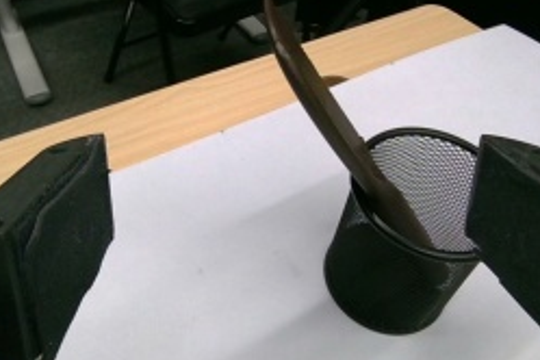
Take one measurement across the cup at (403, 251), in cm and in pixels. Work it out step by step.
Actual size ≈ 13.0 cm
Edge pixels: (376, 330), (446, 132)
Apparent size = √((446 − 376)² + (330 − 132)²) = 210 px
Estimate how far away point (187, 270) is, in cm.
31.5
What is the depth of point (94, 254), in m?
0.093
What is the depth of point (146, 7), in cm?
101.4
